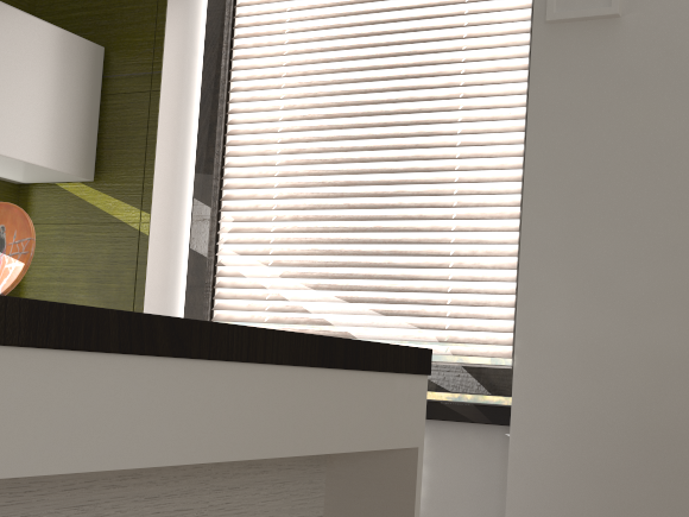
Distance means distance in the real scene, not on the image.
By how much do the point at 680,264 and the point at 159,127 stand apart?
1698mm

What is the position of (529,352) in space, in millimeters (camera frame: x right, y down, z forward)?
(448, 227, 2525)

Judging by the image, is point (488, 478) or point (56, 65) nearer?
point (488, 478)

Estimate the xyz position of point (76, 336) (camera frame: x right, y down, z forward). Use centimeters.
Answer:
(-31, 9, 123)

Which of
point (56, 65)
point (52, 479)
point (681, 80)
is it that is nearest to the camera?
point (52, 479)

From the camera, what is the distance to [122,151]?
338 cm

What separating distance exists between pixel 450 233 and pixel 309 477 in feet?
36.0

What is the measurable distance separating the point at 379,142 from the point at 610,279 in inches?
407

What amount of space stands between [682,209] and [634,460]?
586 mm

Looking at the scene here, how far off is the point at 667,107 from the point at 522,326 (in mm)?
616

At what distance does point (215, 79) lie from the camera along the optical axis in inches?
135

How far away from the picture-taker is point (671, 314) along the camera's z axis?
237 cm

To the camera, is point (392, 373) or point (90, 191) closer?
point (392, 373)

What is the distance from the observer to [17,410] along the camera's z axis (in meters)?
1.16

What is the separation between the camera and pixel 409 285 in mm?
3057

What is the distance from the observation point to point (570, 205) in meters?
2.52

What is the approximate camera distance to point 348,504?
2108 millimetres

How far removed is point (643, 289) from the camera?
7.91ft

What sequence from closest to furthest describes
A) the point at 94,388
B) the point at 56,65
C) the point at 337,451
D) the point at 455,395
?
the point at 94,388 < the point at 337,451 < the point at 56,65 < the point at 455,395

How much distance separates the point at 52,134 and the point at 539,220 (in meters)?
1.55

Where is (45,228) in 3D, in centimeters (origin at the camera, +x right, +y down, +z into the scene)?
(-97, -9, 350)

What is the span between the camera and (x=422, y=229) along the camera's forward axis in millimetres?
3042
